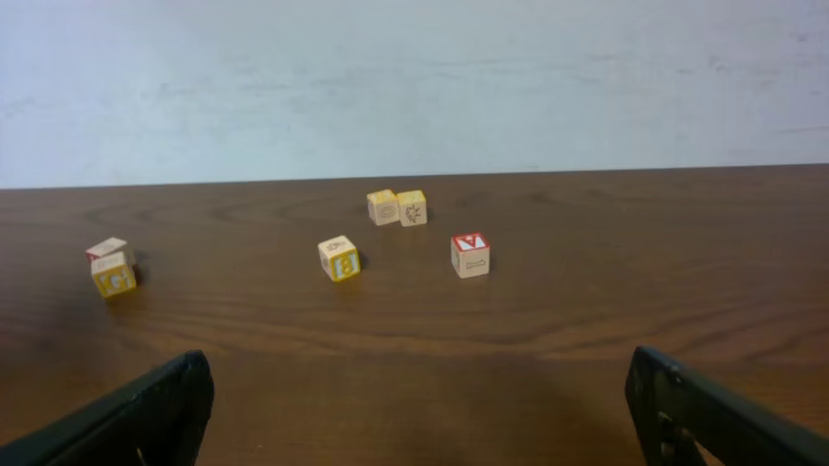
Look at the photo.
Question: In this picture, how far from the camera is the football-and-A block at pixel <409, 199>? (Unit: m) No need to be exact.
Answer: 0.48

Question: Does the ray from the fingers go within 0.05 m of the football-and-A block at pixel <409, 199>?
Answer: no

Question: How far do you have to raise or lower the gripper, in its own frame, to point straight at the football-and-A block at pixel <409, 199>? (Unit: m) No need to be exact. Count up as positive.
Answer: -0.10

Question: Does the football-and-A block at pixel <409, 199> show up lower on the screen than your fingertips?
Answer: no

